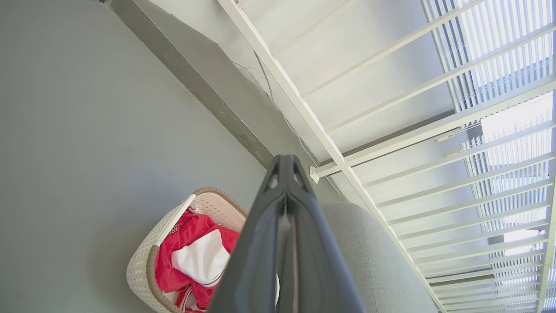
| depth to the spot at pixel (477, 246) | 1255 millimetres |
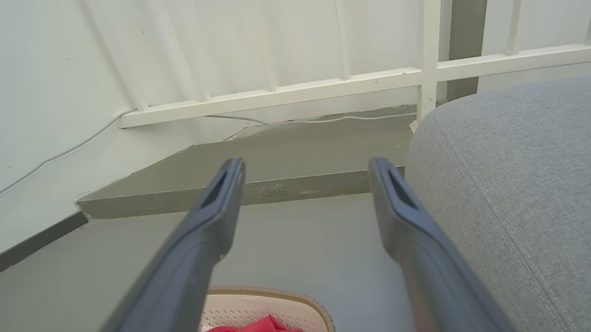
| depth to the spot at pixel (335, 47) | 968 millimetres |
